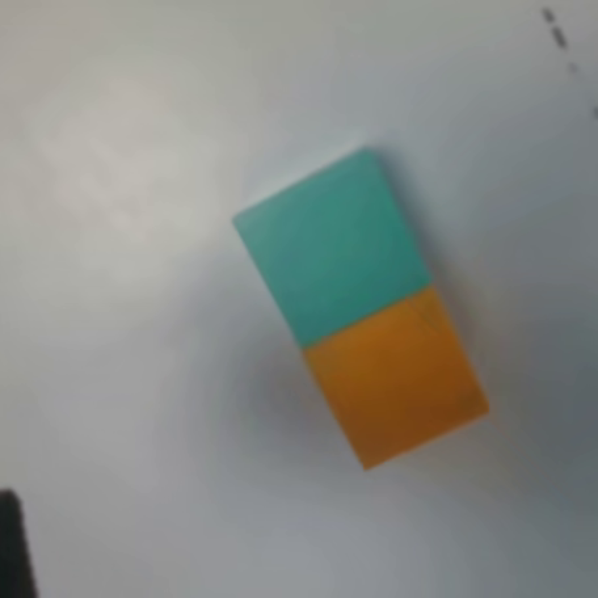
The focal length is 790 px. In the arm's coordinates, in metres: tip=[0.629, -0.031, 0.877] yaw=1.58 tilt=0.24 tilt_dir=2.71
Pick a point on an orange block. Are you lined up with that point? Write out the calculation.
Orange block: at (398, 380)
Going straight down, the gripper lands at: (289, 345)
Offset right in the image ≈ 0.028 m
Offset up in the image ≈ -0.003 m
Image right, in the arm's axes = (cos(yaw), sin(yaw)) = (cos(1.58), sin(1.58)) = (-0.009, 1.000)
Image up, in the arm's axes = (-sin(yaw), cos(yaw)) = (-1.000, -0.009)
Move = offset right · image right + offset up · image up = 0.028 · (-0.009, 1.000) + (-0.003) · (-1.000, -0.009) = (0.003, 0.028) m
New position = tip + move = (0.629, -0.031) + (0.003, 0.028) = (0.632, -0.003) m
Distance to move = √(0.003² + 0.028²) = 0.028 m
Lined up (within 0.02 m)? 0.028 ≥ 0.02, so no
